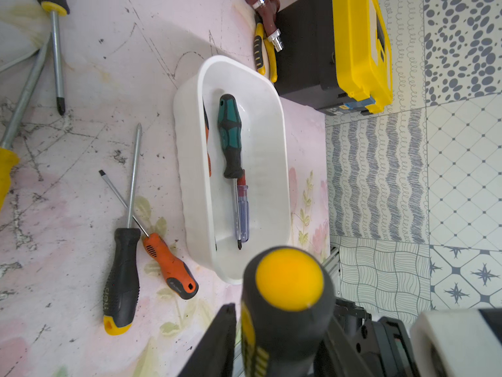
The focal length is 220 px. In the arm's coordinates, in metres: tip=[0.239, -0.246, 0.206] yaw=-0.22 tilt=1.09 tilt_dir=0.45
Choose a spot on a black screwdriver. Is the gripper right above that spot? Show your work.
Black screwdriver: at (121, 272)
Where the gripper would land: (99, 265)
Offset right in the image ≈ 0.010 m
Offset up in the image ≈ -0.006 m
Image right, in the arm's axes = (cos(yaw), sin(yaw)) = (cos(-0.22), sin(-0.22)) = (0.976, -0.218)
Image up, in the arm's axes = (-sin(yaw), cos(yaw)) = (0.218, 0.976)
Move = offset right × image right + offset up × image up = 0.010 × (0.976, -0.218) + (-0.006) × (0.218, 0.976) = (0.008, -0.008) m
Goal = tip + move = (0.239, -0.246) + (0.008, -0.008) = (0.247, -0.254) m
Distance to move = √(0.008² + (-0.008)²) = 0.011 m
Lined up (within 0.02 m)? 0.011 < 0.02, so yes
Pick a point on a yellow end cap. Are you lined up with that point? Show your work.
Yellow end cap: at (289, 278)
Where the gripper would land: (99, 265)
Offset right in the image ≈ -0.030 m (measured in the arm's xy plane; from this camera angle, the point appears right of the landing spot)
Offset up in the image ≈ 0.024 m (measured in the arm's xy plane; from this camera angle, the point appears below the landing spot)
Image right, in the arm's axes = (cos(yaw), sin(yaw)) = (cos(-0.22), sin(-0.22)) = (0.976, -0.218)
Image up, in the arm's axes = (-sin(yaw), cos(yaw)) = (0.218, 0.976)
Move = offset right × image right + offset up × image up = -0.030 × (0.976, -0.218) + 0.024 × (0.218, 0.976) = (-0.024, 0.030) m
Goal = tip + move = (0.239, -0.246) + (-0.024, 0.030) = (0.215, -0.216) m
Distance to move = √((-0.024)² + 0.030²) = 0.038 m
Lined up (within 0.02 m)? 0.038 ≥ 0.02, so no
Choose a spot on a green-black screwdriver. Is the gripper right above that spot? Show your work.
Green-black screwdriver: at (230, 136)
Where the gripper would land: (99, 265)
Offset right in the image ≈ 0.125 m
Offset up in the image ≈ 0.143 m
Image right, in the arm's axes = (cos(yaw), sin(yaw)) = (cos(-0.22), sin(-0.22)) = (0.976, -0.218)
Image up, in the arm's axes = (-sin(yaw), cos(yaw)) = (0.218, 0.976)
Move = offset right × image right + offset up × image up = 0.125 × (0.976, -0.218) + 0.143 × (0.218, 0.976) = (0.153, 0.112) m
Goal = tip + move = (0.239, -0.246) + (0.153, 0.112) = (0.392, -0.134) m
Distance to move = √(0.153² + 0.112²) = 0.190 m
Lined up (within 0.02 m)? 0.190 ≥ 0.02, so no
